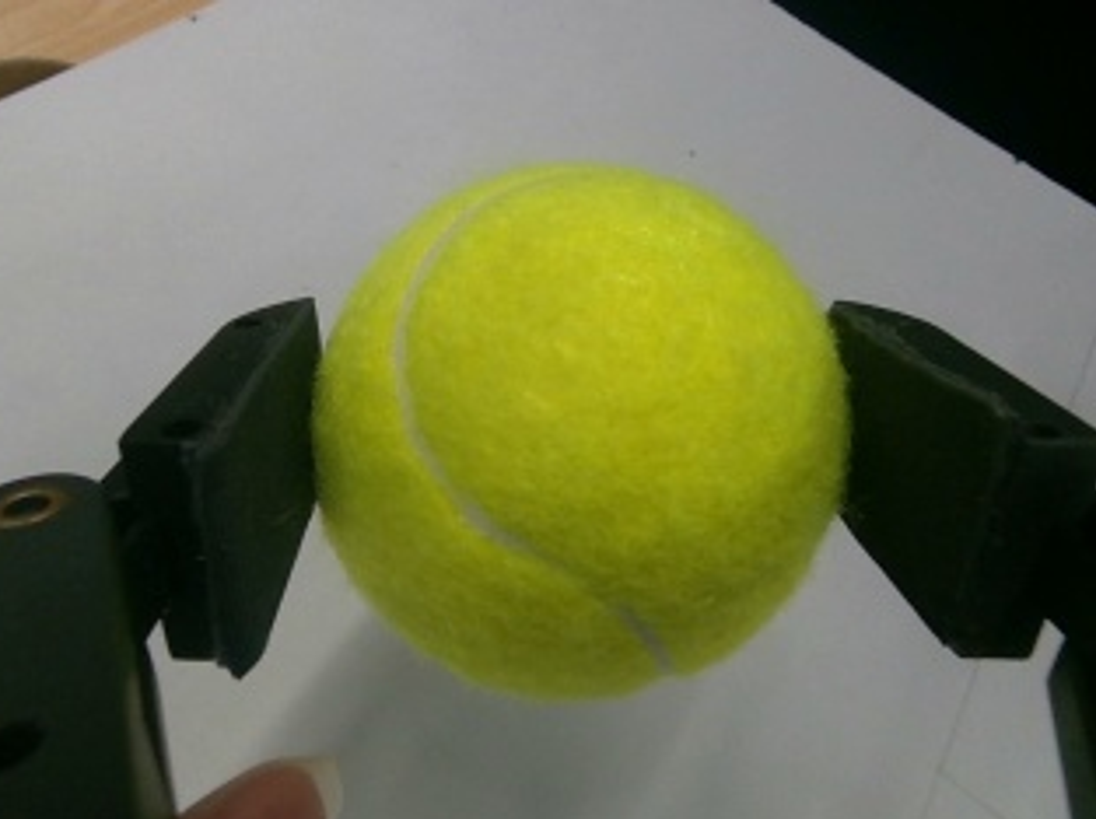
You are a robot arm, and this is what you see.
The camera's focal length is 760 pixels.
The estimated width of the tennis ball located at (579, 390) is 6.9 centimeters.
